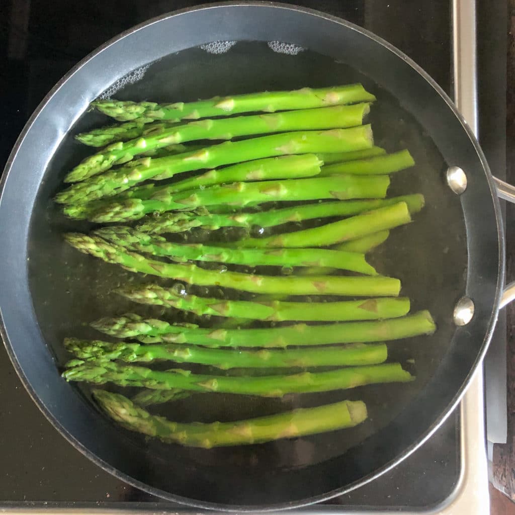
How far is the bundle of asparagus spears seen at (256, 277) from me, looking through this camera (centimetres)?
Approximately 40.6 centimetres
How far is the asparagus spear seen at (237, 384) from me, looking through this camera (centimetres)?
Approximately 40.9 centimetres
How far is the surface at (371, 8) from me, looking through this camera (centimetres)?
Approximately 43.3 centimetres
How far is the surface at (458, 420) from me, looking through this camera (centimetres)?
Approximately 41.3 centimetres
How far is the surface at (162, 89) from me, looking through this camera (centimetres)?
Approximately 43.0 centimetres
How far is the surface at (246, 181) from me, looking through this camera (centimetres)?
Approximately 41.3 centimetres
